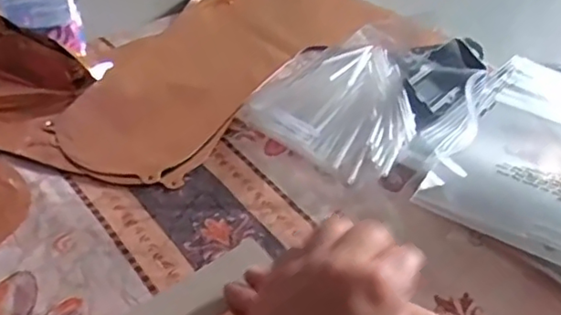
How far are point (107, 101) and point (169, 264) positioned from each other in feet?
0.61

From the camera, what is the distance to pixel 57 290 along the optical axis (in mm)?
394

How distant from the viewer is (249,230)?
437 mm

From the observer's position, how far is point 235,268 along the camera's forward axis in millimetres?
408

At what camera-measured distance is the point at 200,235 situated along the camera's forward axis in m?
0.43

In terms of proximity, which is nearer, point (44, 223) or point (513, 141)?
point (44, 223)

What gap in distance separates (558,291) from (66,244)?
0.34 m

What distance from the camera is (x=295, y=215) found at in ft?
1.48

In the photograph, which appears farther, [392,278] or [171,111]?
[171,111]

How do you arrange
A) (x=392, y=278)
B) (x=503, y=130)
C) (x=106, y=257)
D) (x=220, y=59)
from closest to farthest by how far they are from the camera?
(x=392, y=278), (x=106, y=257), (x=503, y=130), (x=220, y=59)

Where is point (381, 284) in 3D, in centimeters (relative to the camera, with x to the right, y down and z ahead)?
(4.5, 5.6, 26.2)

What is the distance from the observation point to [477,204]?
42.9cm

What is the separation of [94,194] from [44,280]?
0.08 meters

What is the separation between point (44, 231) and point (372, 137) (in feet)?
0.85

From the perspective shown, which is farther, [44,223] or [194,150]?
[194,150]

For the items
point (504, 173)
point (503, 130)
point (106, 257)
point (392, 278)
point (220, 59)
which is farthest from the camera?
point (220, 59)

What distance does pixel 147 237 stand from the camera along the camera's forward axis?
42.8cm

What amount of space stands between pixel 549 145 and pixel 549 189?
54 millimetres

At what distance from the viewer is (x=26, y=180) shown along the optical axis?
46.1 centimetres

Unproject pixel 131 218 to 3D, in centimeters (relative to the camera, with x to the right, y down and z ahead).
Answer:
(-10.8, 4.5, 44.0)

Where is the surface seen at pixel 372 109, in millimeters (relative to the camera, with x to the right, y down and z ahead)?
(79, -41, 507)

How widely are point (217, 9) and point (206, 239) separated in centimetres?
33.6

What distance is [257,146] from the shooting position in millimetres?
506
